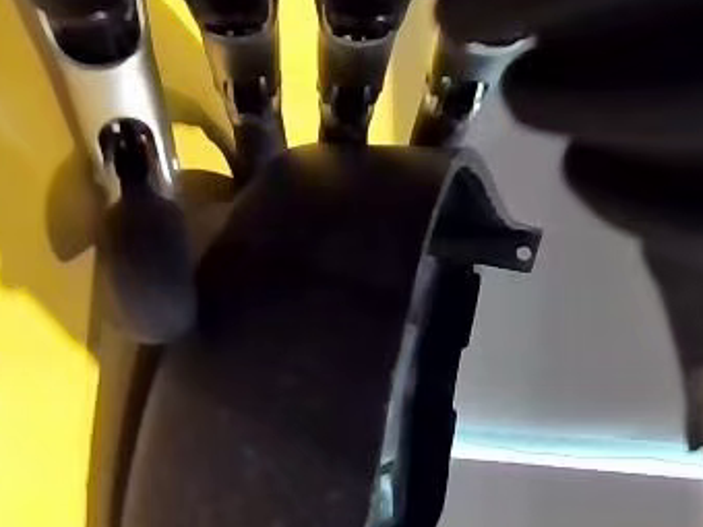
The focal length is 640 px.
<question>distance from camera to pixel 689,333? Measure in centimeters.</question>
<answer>6.6</answer>
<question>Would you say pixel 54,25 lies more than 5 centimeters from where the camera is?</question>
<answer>Yes</answer>
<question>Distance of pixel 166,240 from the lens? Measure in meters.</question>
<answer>0.094</answer>
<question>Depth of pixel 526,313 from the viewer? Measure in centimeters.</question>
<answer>73.0</answer>
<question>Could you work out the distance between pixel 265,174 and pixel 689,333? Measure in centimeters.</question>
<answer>7.2</answer>
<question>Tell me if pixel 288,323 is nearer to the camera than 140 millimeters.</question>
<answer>Yes</answer>
